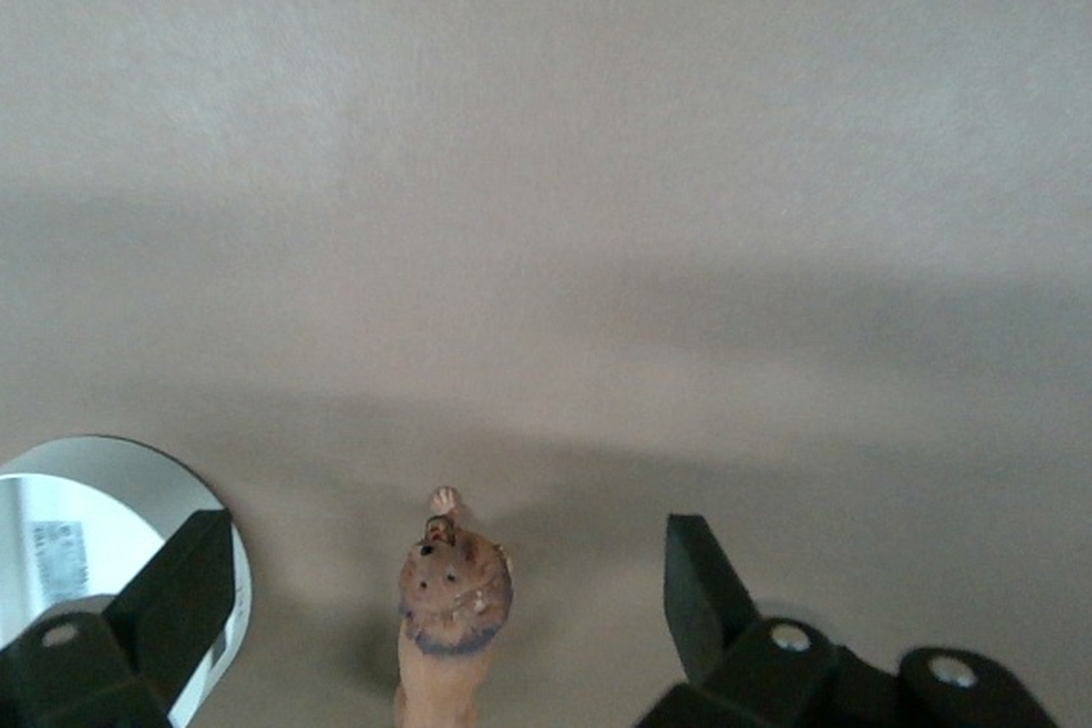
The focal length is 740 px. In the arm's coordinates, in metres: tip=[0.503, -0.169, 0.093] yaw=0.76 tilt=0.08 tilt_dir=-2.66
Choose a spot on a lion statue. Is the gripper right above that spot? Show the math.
Lion statue: pixel (450, 600)
Spot straight below the gripper: (489, 435)
Gap right in the image ≈ -0.005 m
Gap up in the image ≈ -0.026 m
Image right, in the arm's axes = (cos(yaw), sin(yaw)) = (cos(0.76), sin(0.76)) = (0.725, 0.689)
Image up, in the arm's axes = (-sin(yaw), cos(yaw)) = (-0.689, 0.725)
Move = gap right * image right + gap up * image up = -0.005 * (0.725, 0.689) + (-0.026) * (-0.689, 0.725) = (0.014, -0.022) m
Target = tip + move = (0.503, -0.169) + (0.014, -0.022) = (0.517, -0.191) m
Length of the move = sqrt(0.014^2 + (-0.022)^2) = 0.026 m
Lined up (within 0.02 m)? 0.026 >= 0.02, so no
